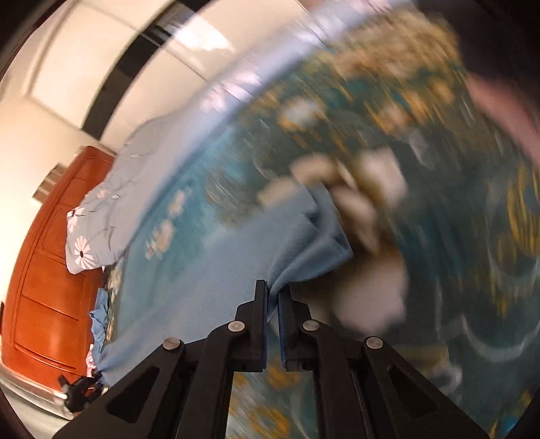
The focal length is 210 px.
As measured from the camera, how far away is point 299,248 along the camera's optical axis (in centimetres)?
13.0

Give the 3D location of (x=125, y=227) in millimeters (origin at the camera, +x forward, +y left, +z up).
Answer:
(649, 539, 17)

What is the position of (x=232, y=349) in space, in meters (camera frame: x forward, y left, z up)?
(0.069, 0.014, -0.045)

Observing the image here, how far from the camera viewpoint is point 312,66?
0.301m

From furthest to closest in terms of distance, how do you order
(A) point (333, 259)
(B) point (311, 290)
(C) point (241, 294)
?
(C) point (241, 294), (B) point (311, 290), (A) point (333, 259)

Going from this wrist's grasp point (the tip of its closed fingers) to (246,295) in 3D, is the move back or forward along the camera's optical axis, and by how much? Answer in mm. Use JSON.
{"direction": "forward", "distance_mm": 47}

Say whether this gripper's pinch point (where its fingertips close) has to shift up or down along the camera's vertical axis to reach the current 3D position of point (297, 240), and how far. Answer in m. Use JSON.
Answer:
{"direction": "up", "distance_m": 0.031}

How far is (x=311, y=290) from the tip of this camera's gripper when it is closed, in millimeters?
32

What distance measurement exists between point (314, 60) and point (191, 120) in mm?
358

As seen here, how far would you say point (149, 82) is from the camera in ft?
3.740

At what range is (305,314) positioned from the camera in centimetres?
9.2

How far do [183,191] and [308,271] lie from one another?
15.47 inches

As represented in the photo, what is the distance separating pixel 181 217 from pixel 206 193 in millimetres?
83

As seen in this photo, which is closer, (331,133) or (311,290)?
(311,290)

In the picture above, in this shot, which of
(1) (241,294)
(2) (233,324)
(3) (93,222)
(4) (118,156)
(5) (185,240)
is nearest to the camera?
(2) (233,324)

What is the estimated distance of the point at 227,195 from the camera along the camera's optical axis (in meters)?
0.278

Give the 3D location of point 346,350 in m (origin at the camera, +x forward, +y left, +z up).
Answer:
(0.067, -0.031, -0.046)

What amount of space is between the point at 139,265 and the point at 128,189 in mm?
515

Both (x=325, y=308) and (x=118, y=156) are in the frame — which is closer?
(x=325, y=308)

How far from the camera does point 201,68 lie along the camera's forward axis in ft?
3.918

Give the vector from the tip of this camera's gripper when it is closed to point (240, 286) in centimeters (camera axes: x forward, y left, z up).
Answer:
(5.7, 2.6, -1.4)

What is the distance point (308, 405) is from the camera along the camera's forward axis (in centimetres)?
10.0

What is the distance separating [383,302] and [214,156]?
38.6cm

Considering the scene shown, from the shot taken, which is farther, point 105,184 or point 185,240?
point 105,184

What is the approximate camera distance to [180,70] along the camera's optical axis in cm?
115.7

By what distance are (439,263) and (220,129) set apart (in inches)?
19.59

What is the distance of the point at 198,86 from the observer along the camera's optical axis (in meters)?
1.302
